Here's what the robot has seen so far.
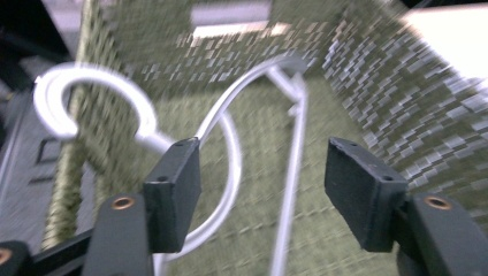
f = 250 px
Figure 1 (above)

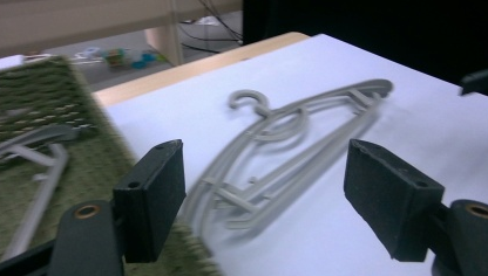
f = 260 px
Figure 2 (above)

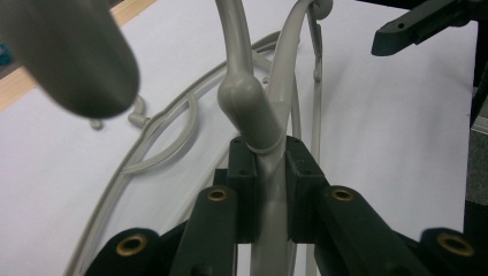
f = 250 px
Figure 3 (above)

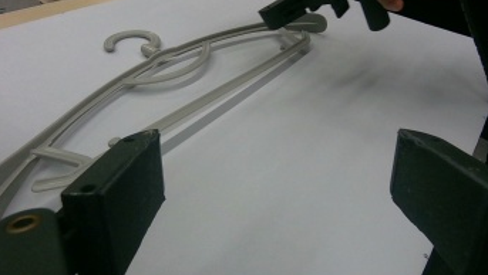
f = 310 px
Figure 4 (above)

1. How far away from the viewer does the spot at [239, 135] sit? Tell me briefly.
Close to 28.1 centimeters.
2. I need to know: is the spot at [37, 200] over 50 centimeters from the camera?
no
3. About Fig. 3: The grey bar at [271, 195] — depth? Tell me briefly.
About 8.4 centimeters.
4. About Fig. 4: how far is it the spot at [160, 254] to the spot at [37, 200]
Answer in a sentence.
They're about 9.7 centimeters apart.
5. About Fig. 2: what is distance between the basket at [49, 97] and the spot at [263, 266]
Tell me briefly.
33.2 centimeters
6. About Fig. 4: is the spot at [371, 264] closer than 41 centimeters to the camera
yes
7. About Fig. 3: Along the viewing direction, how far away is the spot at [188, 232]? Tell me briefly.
Roughly 5.7 centimeters.
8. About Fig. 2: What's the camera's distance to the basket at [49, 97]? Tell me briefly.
Roughly 32.6 centimeters.
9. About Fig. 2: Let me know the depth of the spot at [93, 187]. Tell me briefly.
About 30.7 centimeters from the camera.
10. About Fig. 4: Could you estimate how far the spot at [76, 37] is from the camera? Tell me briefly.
About 38.1 centimeters.
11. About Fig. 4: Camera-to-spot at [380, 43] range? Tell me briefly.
43.4 centimeters from the camera.
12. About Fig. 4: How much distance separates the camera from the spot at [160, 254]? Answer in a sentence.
I'd estimate 20.0 centimeters.
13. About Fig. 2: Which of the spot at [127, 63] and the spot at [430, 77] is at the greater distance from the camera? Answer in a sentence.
My answer is the spot at [127, 63].
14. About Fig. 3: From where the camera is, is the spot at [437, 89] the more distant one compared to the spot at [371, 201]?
yes
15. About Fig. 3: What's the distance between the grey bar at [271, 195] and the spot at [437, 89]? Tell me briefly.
Just about 33.2 centimeters.
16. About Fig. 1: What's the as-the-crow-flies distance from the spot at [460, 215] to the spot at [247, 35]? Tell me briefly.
About 25.7 centimeters.
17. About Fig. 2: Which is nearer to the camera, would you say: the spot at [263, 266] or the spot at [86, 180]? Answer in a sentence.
That would be the spot at [263, 266].
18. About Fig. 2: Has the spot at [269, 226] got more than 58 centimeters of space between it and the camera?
no
